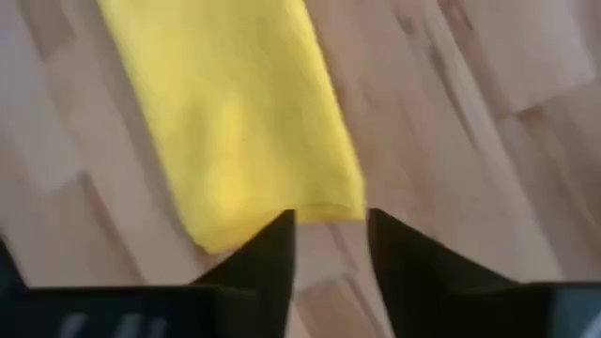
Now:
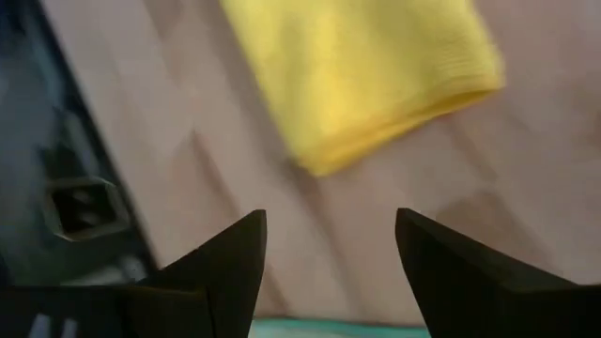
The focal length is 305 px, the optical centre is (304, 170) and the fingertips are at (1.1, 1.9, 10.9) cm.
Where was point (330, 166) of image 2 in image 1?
[223, 248]
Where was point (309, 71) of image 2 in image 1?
[210, 165]
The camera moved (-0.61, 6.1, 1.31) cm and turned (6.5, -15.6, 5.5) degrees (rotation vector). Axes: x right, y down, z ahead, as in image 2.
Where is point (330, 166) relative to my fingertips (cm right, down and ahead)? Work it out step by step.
Same point in image 1: (223, 248)
Lens distortion: small
With the camera's turn undone = (223, 248) rotated by (-6.5, 15.6, -5.5) degrees = (316, 287)
Disparity in y = 287 − 166 = 121 px
Pixels from centre = 287 − 170 = 117 px
Depth = (focal length × move down − pixels from centre × move ahead) ÷ disparity = (305 × 6.1 − 117 × 1.31) ÷ 121 = (1860.5 − 153.27) ÷ 121 = 1707.23 ÷ 121 = 14.1 cm
Right of the camera = (x − centre x) × depth ÷ focal length = (330 − 304) × 14.1 ÷ 305 = 1.2 cm
Down from the camera = (y − centre y) × depth ÷ focal length = (166 − 170) × 14.1 ÷ 305 = -0.2 cm
Offset = (right, down, depth) − fingertips = (1.2, -0.2, 14.1) − (1.1, 1.9, 10.9) = (0.1, -2.1, 3.2) cm
If I closed now, would that point be between the fingertips? no
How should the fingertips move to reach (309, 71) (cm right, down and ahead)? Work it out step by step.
Same point in image 1: (210, 165)
Lens distortion: small
With the camera's turn undone = (210, 165) rotated by (-6.5, 15.6, -5.5) degrees = (297, 204)
Disparity in y = 204 − 71 = 133 px
Pixels from centre = 204 − 170 = 34 px
Depth = (focal length × move down − pixels from centre × move ahead) ÷ disparity = (305 × 6.1 − 34 × 1.31) ÷ 133 = (1860.5 − 44.54) ÷ 133 = 1815.96 ÷ 133 = 13.7 cm
Right of the camera = (x − centre x) × depth ÷ focal length = (309 − 304) × 13.7 ÷ 305 = 0.2 cm
Down from the camera = (y − centre y) × depth ÷ focal length = (71 − 170) × 13.7 ÷ 305 = -4.4 cm
Offset = (right, down, depth) − fingertips = (0.2, -4.4, 13.7) − (1.1, 1.9, 10.9) = (-0.9, -6.3, 2.8) cm
If I closed now, would that point be between the fingertips? no
